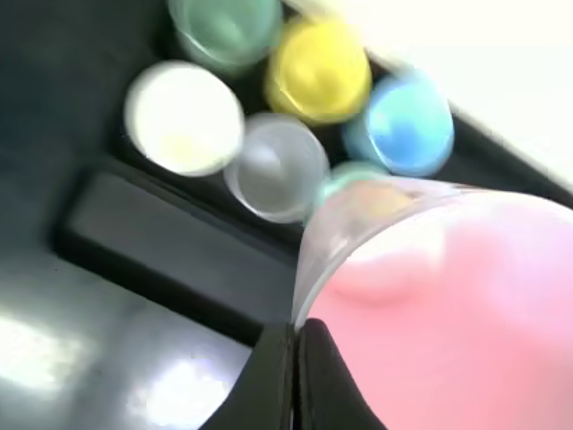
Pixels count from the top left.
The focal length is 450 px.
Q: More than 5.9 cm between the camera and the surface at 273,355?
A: yes
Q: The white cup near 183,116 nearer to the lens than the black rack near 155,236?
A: yes
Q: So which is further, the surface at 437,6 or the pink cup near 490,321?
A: surface at 437,6
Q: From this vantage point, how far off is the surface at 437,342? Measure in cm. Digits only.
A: 15.5
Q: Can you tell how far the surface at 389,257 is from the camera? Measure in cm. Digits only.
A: 17.0
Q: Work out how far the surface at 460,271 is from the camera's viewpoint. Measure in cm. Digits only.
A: 16.0
